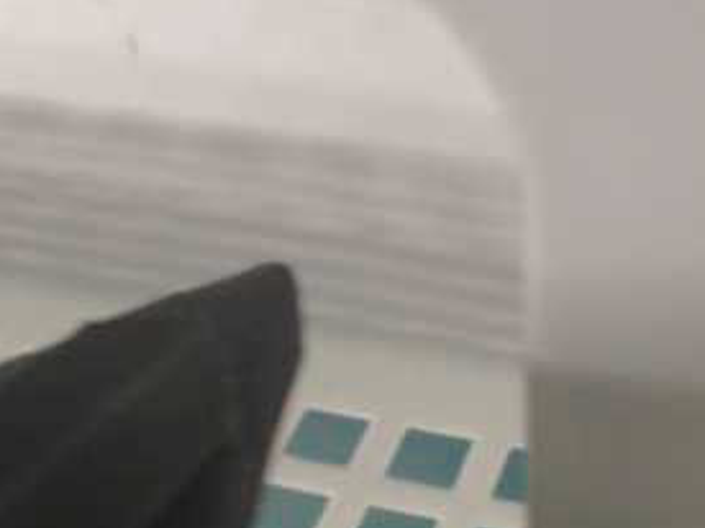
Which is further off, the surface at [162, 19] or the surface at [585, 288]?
the surface at [162, 19]

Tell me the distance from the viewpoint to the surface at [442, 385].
23.7 centimetres

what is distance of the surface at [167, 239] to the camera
24.8 centimetres

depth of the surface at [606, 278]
7.8 centimetres

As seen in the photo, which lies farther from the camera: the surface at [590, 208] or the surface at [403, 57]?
the surface at [403, 57]

